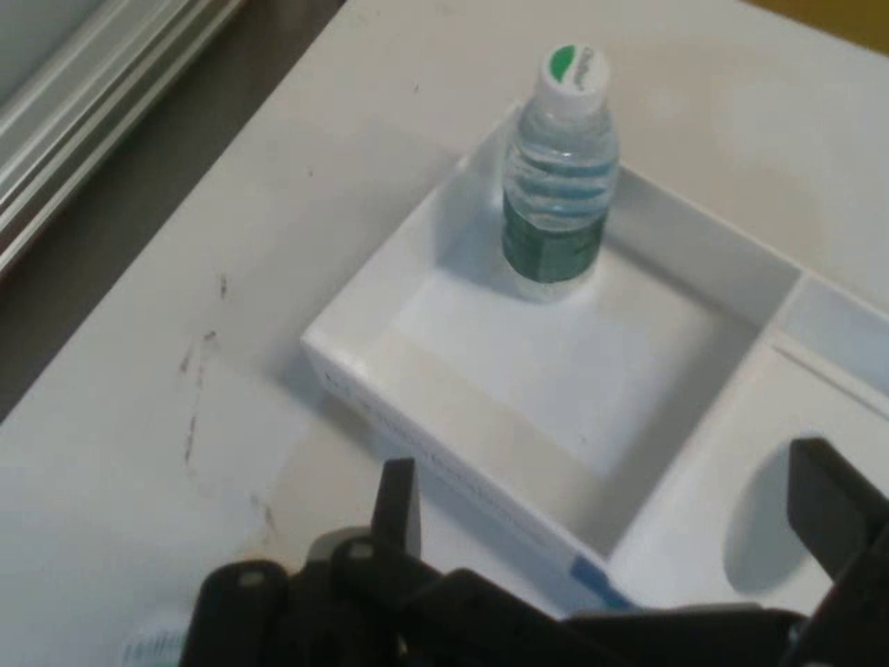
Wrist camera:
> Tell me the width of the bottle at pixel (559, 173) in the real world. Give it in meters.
Approx. 0.058 m.
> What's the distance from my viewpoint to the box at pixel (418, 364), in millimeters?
Approx. 519 mm.
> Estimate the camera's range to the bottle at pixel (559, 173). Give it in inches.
Approx. 16.7 in.
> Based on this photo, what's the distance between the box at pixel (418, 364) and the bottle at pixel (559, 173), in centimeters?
Approx. 15.7 cm.
